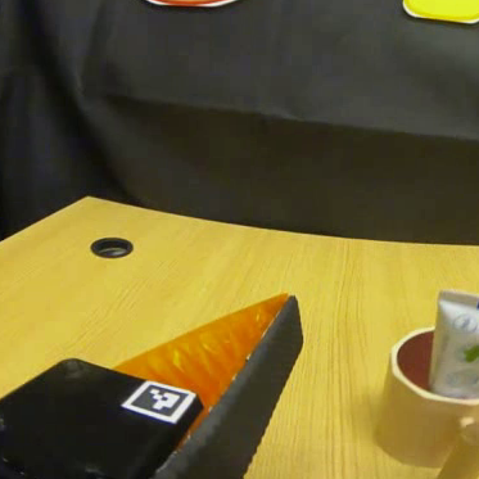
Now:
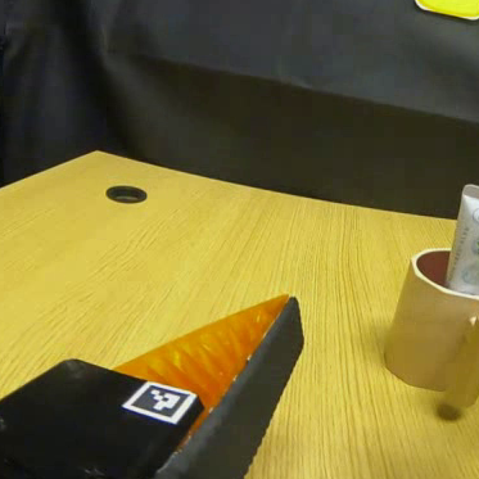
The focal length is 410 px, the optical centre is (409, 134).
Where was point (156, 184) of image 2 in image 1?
[143, 234]
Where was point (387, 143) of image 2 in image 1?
[388, 170]
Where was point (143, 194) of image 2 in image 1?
[129, 246]
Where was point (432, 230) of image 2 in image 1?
[444, 265]
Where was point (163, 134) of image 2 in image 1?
[151, 176]
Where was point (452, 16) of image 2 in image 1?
[448, 21]
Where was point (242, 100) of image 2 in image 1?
[225, 135]
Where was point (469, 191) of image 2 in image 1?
[451, 296]
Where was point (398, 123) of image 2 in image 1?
[398, 148]
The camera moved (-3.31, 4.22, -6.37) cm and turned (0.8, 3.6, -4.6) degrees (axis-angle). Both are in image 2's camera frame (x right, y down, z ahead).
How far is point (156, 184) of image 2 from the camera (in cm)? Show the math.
Match in image 1: (143, 234)
Lens distortion: too large to triangulate
Depth by eye ≈ 46.6 cm
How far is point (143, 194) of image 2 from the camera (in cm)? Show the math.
Match in image 1: (129, 246)
Lens distortion: too large to triangulate
Depth by eye ≈ 42.0 cm
